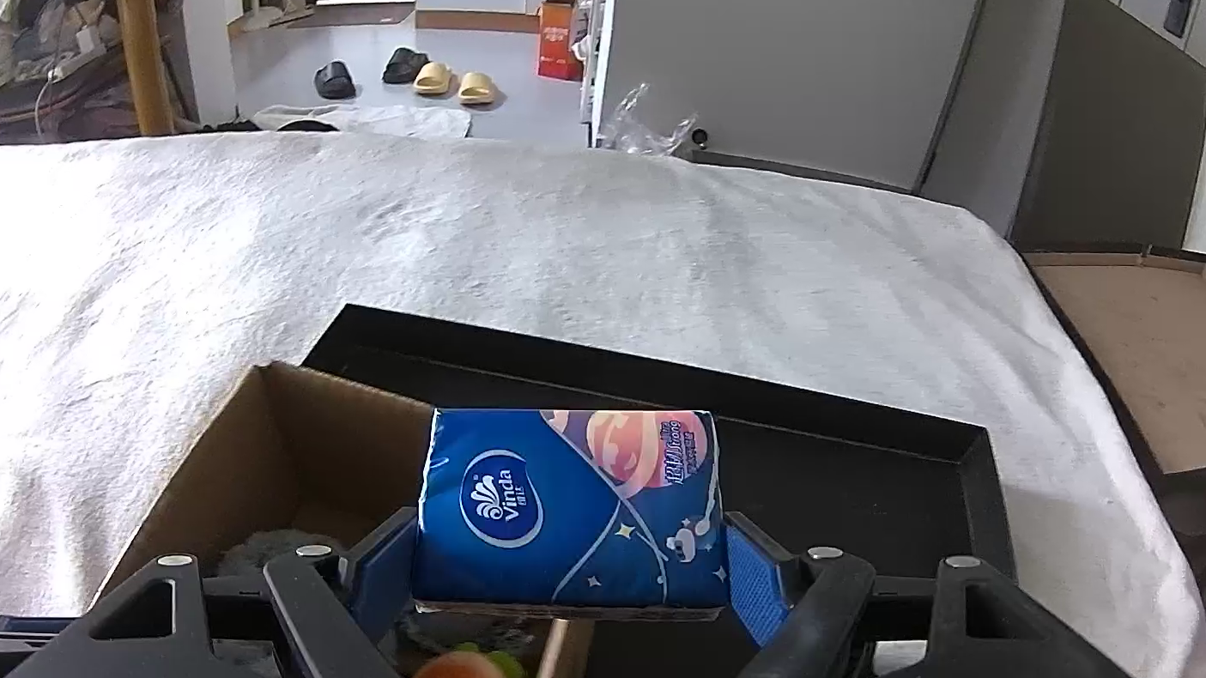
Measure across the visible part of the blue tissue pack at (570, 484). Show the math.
Real size ≈ 3.8 cm
Edges: (569, 607), (571, 411)
Apparent size = √((571 - 569)² + (607 - 411)²) = 196 px
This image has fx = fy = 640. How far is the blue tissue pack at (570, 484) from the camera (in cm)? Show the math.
Distance from the camera = focal length · real size / apparent size = 640 · 3.8 / 196 = 12.4 cm
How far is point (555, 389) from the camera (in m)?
0.364
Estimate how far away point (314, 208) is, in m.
0.518
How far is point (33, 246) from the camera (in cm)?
45.7
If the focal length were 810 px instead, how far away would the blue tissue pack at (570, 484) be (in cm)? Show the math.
Distance from the camera = focal length · real size / apparent size = 810 · 3.8 / 196 = 15.7 cm
